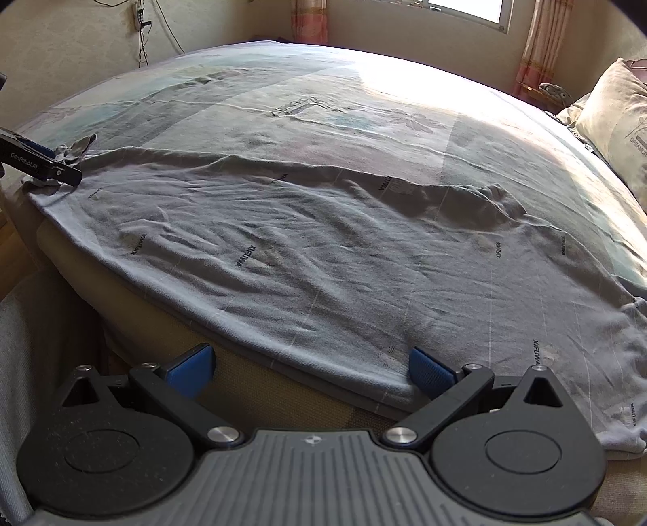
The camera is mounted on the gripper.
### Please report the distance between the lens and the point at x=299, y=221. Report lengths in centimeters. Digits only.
20.7

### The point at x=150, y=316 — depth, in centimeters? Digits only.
16.0

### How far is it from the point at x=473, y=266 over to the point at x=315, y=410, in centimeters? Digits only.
14.4

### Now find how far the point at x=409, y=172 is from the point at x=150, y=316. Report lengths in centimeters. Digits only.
26.5

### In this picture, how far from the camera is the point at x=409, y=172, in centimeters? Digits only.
28.3

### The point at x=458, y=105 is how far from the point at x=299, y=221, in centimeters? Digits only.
57.1

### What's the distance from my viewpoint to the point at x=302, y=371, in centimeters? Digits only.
14.1

